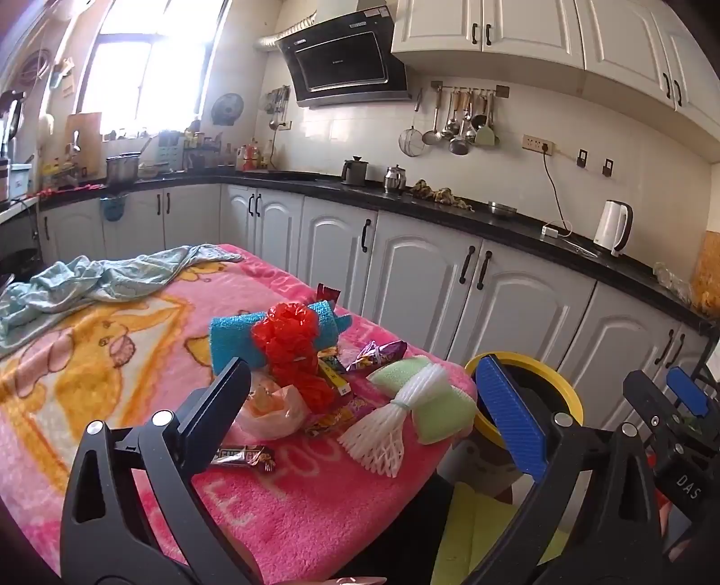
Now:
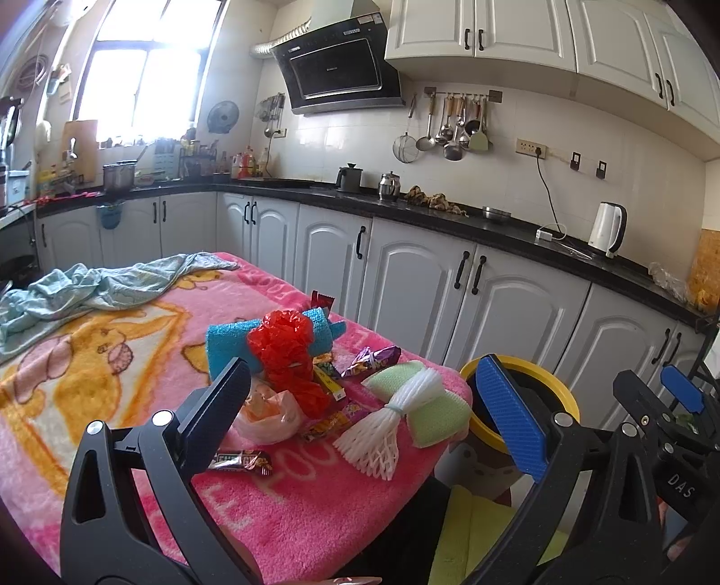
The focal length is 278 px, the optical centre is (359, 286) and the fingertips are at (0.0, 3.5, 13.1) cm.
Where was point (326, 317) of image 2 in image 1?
[332, 310]
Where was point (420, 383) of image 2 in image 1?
[427, 379]
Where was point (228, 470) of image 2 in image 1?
[231, 466]
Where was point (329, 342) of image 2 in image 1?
[334, 336]
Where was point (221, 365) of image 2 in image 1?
[223, 362]
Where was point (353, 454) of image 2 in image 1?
[357, 450]
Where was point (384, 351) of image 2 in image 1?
[390, 345]
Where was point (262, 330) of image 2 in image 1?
[266, 324]
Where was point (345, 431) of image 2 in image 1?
[350, 427]
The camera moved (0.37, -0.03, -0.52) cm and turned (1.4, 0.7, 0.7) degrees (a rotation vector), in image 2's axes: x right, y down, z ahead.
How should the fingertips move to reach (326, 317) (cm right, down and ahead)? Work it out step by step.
Same point in image 1: (332, 310)
Lens distortion: small
Corrected for the turn = (332, 310) rotated by (-1.4, -0.7, -0.7) degrees = (329, 317)
Disparity in x = 329 − 326 = 3 px, too small to triangulate
Estimated depth ≈ 36.0 cm
Right of the camera = (x − centre x) × depth / focal length = (326 − 359) × 36.0 / 278 = -4.3 cm
Down from the camera = (y − centre y) × depth / focal length = (317 − 286) × 36.0 / 278 = 4.0 cm
From the fingertips = (right, down, depth) − fingertips = (-4.3, 4.0, 36.0) − (0.0, 3.5, 13.1) = (-4.3, 0.5, 22.9) cm
Would closing now pinch that exact spot? no
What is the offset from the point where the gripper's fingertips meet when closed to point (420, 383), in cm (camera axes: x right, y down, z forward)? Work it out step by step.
Same point in image 1: (427, 379)
Lens distortion: small
Corrected for the turn = (427, 379) rotated by (-1.4, -0.7, -0.7) degrees = (425, 386)
Disparity in x = 425 − 420 = 5 px, too small to triangulate
Estimated depth ≈ 28.0 cm
Right of the camera ≈ 6.6 cm
Down from the camera ≈ 10.4 cm
From the fingertips = (right, down, depth) − fingertips = (6.6, 10.4, 28.0) − (0.0, 3.5, 13.1) = (6.6, 6.9, 14.9) cm
Would closing now pinch that exact spot? no
